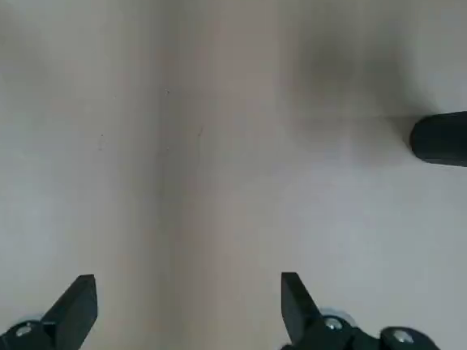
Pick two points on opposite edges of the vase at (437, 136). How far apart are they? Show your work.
Physical span ≈ 8.7 cm
Edges: (437, 114), (437, 164)
Span in pixels = 164 - 114 = 50 px
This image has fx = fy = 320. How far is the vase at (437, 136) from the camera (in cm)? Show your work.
Depth = focal length · physical span / span in pixels = 320 · 8.7 / 50 = 55.7 cm
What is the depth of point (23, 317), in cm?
64.6
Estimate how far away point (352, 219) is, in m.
0.623
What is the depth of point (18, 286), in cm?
64.1
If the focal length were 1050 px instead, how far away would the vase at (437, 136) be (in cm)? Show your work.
Depth = focal length · physical span / span in pixels = 1050 · 8.7 / 50 = 182.7 cm
